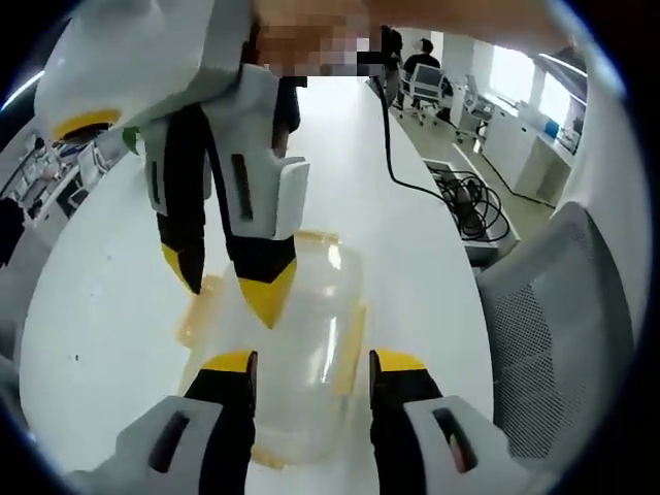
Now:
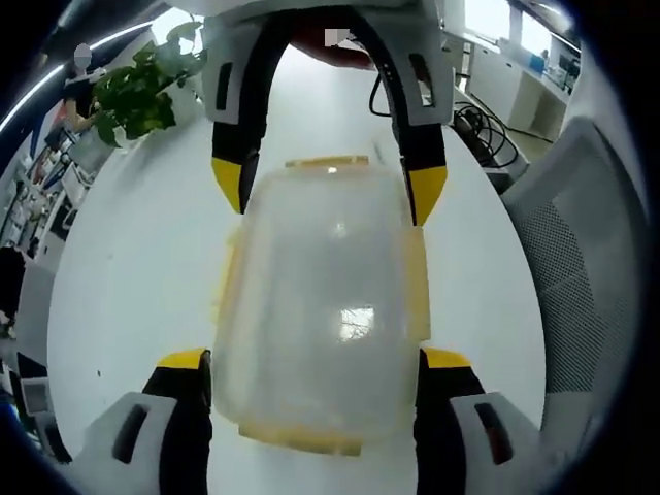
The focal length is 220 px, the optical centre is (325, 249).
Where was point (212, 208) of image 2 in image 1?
[210, 242]
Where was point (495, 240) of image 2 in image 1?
[457, 321]
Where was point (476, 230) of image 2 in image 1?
[440, 309]
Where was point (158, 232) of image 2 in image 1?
[158, 247]
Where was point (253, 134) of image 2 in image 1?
moved
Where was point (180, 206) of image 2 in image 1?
hidden
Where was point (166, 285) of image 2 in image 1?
[156, 298]
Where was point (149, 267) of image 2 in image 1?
[143, 277]
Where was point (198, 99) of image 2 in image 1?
hidden
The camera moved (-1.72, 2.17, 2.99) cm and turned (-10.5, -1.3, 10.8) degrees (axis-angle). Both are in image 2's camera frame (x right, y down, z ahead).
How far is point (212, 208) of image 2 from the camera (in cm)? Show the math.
Same point in image 1: (210, 242)
Lens distortion: too large to triangulate
Estimated depth ≈ 25.7 cm
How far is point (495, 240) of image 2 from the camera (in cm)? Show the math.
Same point in image 1: (457, 321)
Lens distortion: too large to triangulate
Estimated depth ≈ 17.8 cm
